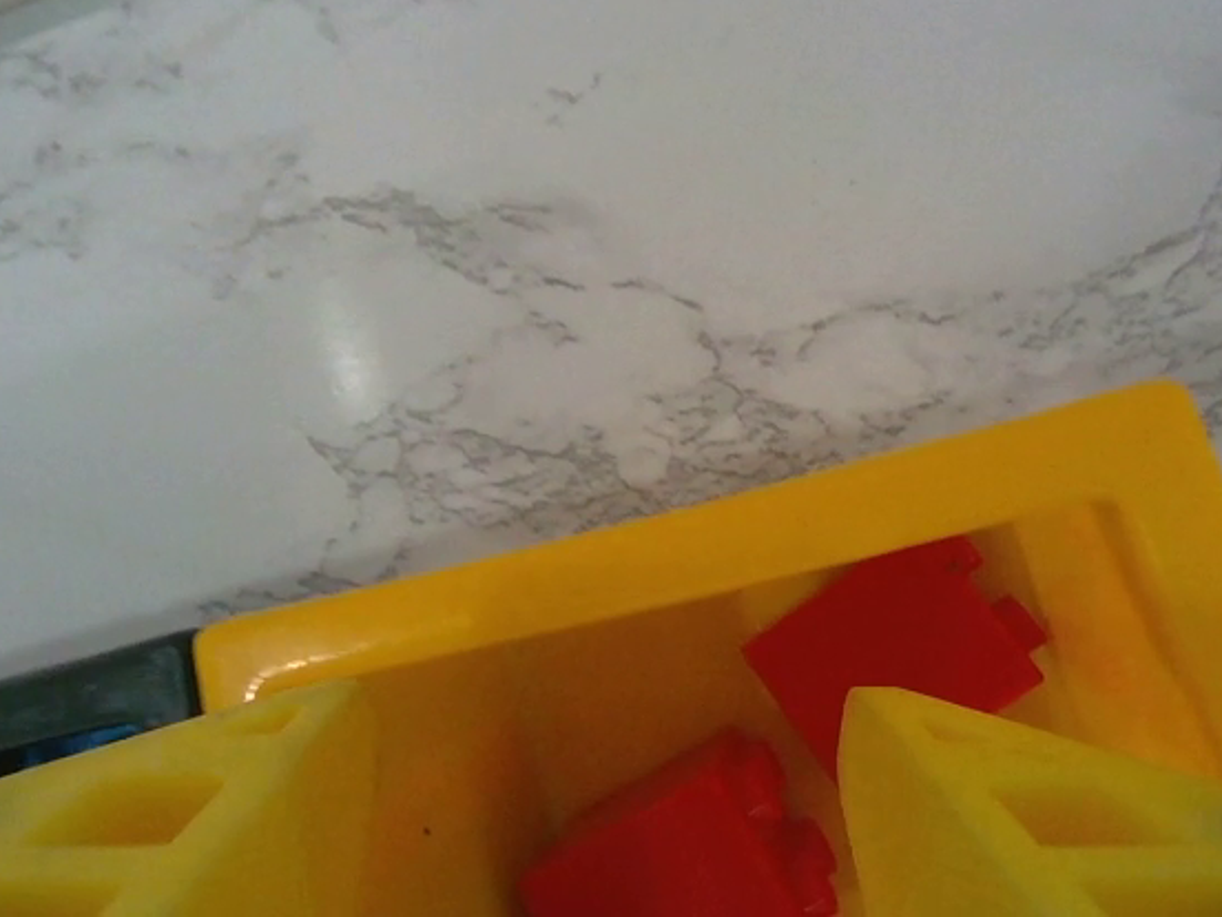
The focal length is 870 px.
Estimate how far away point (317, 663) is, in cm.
10.7
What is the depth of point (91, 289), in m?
0.223
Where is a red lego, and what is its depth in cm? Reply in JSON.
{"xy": [902, 619], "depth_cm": 14.1}
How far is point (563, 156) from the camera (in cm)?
19.2
